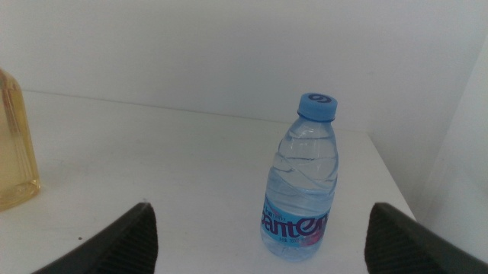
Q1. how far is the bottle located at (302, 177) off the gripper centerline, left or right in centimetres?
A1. Right by 4.4 centimeters

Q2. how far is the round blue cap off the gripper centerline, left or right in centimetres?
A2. Right by 5.2 centimeters

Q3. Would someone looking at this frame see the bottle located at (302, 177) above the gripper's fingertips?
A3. Yes

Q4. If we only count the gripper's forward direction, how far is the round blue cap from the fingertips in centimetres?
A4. Approximately 17.2 centimeters

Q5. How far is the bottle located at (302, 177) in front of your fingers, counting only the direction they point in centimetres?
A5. Approximately 17.4 centimeters

